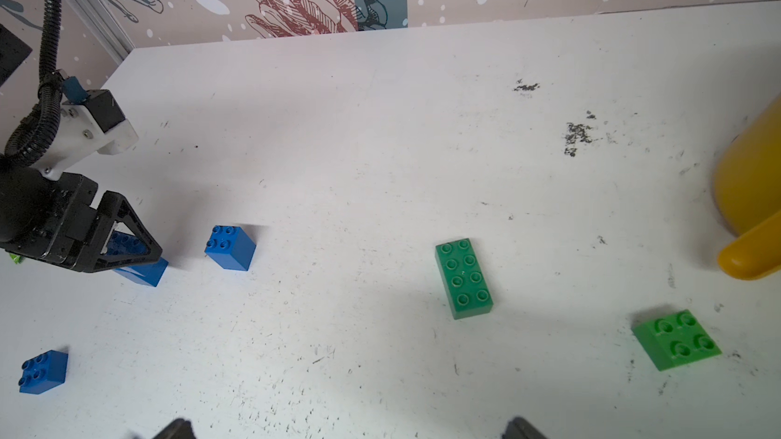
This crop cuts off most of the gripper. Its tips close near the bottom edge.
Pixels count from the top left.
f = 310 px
Say how far the tool tip is from the green oblong studded brick at <470, 300>. No need to be exact. Tell me briefly. 20 centimetres in a straight line.
Approach-axis distance from fingertips to the small blue brick at <231, 248>, please. No need to be exact. Tell me briefly. 23 centimetres ahead.
The gripper must shift which way to line up with the small blue brick at <231, 248>, left or right? Tell me briefly. left
